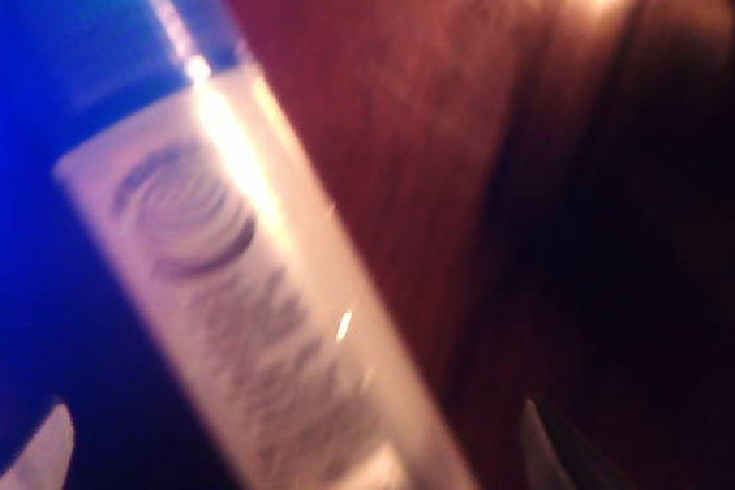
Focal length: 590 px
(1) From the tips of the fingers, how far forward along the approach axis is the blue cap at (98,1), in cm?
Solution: 2.7 cm ahead.
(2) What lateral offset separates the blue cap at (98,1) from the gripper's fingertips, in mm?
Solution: About 30 mm to the left.
